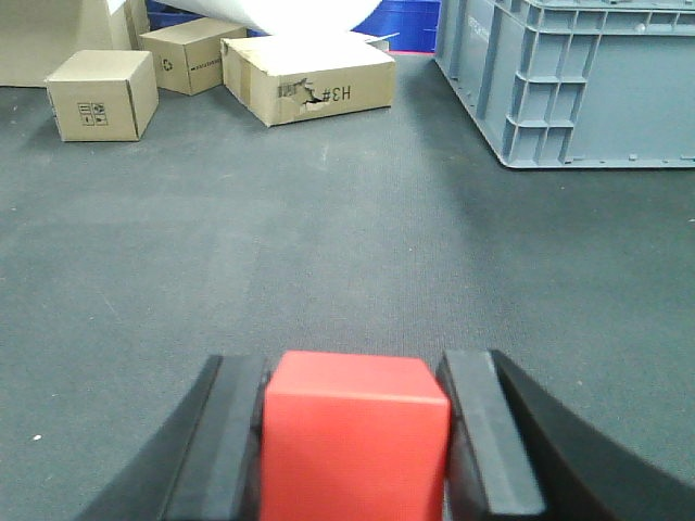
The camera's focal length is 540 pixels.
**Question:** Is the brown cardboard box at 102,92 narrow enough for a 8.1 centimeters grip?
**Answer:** no

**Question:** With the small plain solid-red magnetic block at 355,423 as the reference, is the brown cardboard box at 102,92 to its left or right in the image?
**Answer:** left

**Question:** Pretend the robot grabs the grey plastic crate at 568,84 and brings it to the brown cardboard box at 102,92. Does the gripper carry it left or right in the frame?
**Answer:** left

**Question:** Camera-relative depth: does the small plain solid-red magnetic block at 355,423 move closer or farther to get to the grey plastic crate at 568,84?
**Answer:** farther

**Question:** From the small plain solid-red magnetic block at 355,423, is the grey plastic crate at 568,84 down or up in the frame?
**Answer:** up

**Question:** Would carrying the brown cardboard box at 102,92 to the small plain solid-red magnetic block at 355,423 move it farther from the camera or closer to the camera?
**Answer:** closer

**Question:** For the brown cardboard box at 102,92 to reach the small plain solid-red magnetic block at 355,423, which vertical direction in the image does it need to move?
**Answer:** down

